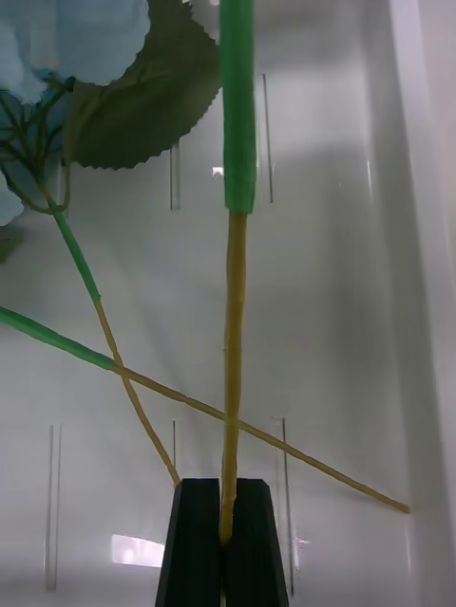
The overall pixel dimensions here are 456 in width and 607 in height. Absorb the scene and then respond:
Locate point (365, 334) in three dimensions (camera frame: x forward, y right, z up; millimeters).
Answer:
(175, 66, -14)

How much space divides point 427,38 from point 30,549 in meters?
0.329

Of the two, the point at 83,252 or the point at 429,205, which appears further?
the point at 83,252

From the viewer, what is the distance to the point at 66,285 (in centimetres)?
19.3

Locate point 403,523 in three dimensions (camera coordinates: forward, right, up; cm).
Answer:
(16.2, 7.8, -9.7)

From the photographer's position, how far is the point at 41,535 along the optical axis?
0.576 feet

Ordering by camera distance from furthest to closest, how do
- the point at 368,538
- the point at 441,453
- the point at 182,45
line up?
the point at 182,45 → the point at 368,538 → the point at 441,453

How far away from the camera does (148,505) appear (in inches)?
6.79

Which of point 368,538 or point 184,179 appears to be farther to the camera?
point 184,179

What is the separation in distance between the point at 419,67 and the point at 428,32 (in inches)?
2.07

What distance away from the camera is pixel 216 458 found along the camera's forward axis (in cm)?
17.3

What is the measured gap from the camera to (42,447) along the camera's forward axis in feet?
0.597

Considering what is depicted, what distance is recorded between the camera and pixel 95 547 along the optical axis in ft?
0.565

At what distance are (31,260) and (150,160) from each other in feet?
0.271

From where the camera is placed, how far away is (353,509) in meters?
0.164

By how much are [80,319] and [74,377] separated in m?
0.029

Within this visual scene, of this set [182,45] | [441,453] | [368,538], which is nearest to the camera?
[441,453]

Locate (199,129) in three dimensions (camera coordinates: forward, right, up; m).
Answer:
(0.198, -0.014, 0.094)

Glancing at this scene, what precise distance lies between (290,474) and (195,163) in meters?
0.161

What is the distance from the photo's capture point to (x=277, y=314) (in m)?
0.180

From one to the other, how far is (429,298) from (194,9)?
0.187 metres

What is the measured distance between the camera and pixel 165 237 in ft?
0.628
